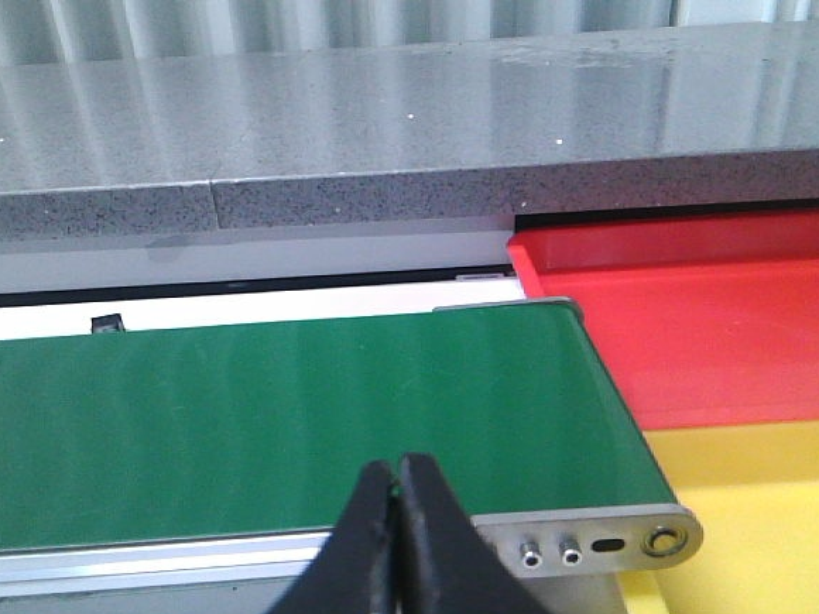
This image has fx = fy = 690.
| lateral gap to the yellow tray seen at [757, 606] | 14.2 cm right |
| fingertips to the yellow tray seen at [757, 606] along approach axis | 12.7 cm |
| axial distance tip to the red tray seen at [719, 314] | 35.7 cm |
| the red tray seen at [719, 314] horizontal offset from tool tip | 21.8 cm right |
| gripper-frame vertical shift to the yellow tray seen at [757, 606] | 13.5 cm down |
